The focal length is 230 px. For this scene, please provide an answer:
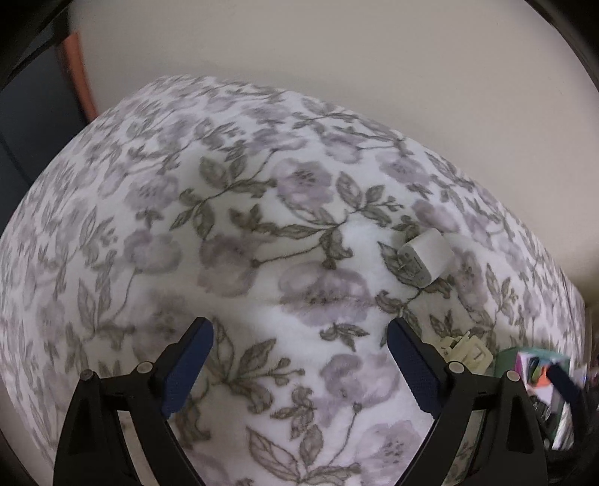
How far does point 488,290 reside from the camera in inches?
7.73

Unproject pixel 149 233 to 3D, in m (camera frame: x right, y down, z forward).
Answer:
(-0.142, -0.022, 0.186)

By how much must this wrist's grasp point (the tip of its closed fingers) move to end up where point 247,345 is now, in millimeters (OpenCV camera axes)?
(-37, 30, 26)

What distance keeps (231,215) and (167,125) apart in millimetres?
218

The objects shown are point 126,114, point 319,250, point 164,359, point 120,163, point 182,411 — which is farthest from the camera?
point 126,114

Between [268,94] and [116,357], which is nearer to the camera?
[116,357]

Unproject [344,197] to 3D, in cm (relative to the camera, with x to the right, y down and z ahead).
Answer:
(4.7, -6.0, 22.5)

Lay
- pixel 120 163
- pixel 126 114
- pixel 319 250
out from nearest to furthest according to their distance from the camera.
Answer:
pixel 319 250 → pixel 120 163 → pixel 126 114

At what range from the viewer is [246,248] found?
0.625 feet

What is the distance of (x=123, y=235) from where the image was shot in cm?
18.2

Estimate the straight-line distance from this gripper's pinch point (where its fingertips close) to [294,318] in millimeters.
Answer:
40

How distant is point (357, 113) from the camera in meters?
0.311

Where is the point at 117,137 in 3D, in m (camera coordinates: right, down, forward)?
(-0.300, -0.199, 0.252)

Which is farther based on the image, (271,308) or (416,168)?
(416,168)

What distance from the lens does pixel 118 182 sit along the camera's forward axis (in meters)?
0.210

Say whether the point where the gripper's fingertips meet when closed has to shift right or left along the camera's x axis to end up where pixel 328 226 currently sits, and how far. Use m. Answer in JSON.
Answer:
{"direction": "right", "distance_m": 0.028}

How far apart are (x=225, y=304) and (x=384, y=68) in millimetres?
373

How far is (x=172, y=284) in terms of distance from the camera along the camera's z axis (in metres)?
0.169

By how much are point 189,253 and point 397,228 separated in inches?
7.66

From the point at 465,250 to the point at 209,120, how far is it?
0.375 m

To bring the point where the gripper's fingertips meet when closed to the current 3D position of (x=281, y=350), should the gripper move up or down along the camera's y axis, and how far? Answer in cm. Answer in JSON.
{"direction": "down", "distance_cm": 3.4}

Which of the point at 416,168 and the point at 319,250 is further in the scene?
the point at 416,168

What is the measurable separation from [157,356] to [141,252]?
0.095 meters

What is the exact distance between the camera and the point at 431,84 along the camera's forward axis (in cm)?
22.1

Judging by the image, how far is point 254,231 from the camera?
19.8 centimetres

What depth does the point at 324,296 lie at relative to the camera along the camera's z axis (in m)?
0.179

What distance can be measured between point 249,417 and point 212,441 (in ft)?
0.125
